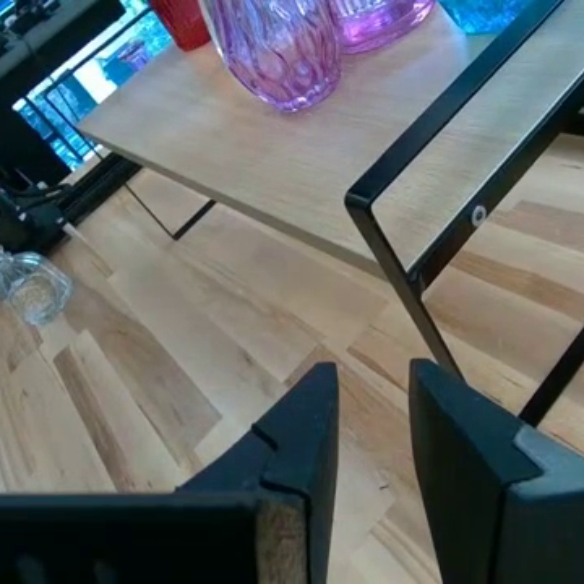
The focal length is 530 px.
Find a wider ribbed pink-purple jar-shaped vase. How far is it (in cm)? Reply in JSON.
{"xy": [274, 39], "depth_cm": 24.1}
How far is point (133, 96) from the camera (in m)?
0.43
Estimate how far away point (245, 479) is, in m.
0.06
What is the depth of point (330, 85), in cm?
26.8
